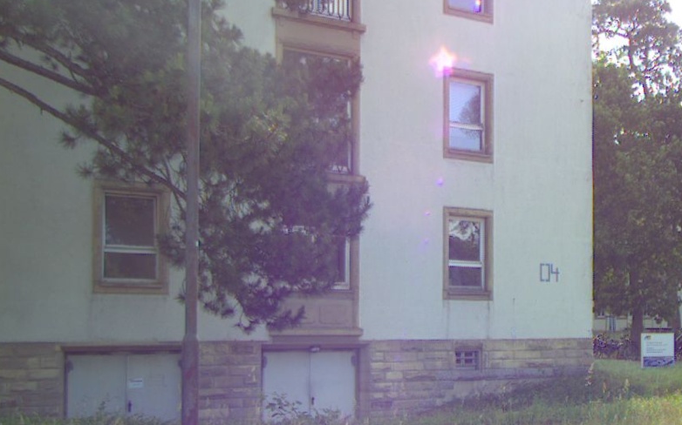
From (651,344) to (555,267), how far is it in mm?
4180

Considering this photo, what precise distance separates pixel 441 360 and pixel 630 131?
26.3 m

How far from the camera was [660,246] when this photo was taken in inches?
1557

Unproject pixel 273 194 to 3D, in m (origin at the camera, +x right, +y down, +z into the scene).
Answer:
(-1.06, -0.25, 13.94)

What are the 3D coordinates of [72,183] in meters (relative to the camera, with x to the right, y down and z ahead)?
(-5.35, -0.53, 17.91)

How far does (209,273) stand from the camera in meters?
11.0

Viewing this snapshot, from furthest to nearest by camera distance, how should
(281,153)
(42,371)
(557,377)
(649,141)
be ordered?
1. (649,141)
2. (557,377)
3. (42,371)
4. (281,153)

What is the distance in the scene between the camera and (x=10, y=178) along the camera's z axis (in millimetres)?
17460

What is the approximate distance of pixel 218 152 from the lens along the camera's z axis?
9.34 meters

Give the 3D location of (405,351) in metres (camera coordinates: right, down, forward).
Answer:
(1.60, 3.28, 20.82)

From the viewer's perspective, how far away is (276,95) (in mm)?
10569

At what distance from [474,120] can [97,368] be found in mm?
11083

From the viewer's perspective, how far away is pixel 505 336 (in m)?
22.1

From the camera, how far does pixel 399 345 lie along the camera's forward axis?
20.8 m

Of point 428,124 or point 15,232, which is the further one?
point 428,124

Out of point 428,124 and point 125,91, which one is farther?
point 428,124

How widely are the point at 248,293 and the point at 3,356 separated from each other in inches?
259

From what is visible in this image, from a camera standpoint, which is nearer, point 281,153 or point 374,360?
point 281,153

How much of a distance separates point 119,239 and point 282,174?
691 centimetres

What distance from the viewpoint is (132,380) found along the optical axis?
18.4m

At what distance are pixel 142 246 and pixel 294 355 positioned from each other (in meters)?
4.21

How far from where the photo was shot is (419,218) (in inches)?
841

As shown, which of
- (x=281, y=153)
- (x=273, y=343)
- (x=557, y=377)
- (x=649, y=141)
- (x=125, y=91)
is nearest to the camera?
(x=125, y=91)
